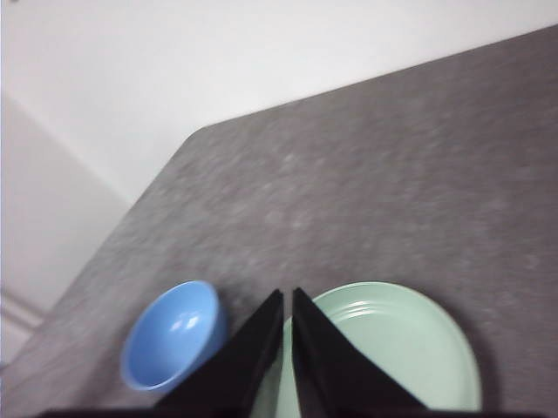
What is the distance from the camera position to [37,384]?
628 mm

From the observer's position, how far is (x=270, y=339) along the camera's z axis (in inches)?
3.55

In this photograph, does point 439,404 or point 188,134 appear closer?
point 439,404

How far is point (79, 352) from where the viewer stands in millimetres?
629

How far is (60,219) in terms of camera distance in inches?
46.48

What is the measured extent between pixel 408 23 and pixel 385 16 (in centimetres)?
3.9

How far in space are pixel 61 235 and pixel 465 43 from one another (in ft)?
3.794

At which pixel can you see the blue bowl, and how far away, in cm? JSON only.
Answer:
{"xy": [172, 335], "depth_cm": 52.1}

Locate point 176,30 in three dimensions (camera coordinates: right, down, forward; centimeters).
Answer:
(-23.1, -37.4, 83.3)

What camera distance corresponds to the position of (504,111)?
1.634ft

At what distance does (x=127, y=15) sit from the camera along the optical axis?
0.851m

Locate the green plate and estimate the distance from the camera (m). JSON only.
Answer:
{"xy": [400, 347], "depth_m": 0.355}

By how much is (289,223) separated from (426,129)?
0.236 m

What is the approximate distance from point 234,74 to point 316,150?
323 millimetres

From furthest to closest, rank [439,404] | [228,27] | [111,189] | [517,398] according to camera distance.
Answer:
[111,189], [228,27], [439,404], [517,398]

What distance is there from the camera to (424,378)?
1.084 feet

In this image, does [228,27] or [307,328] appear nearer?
[307,328]

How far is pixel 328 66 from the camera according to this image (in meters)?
0.765

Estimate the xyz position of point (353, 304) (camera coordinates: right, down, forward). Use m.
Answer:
(0.069, 0.099, 0.401)
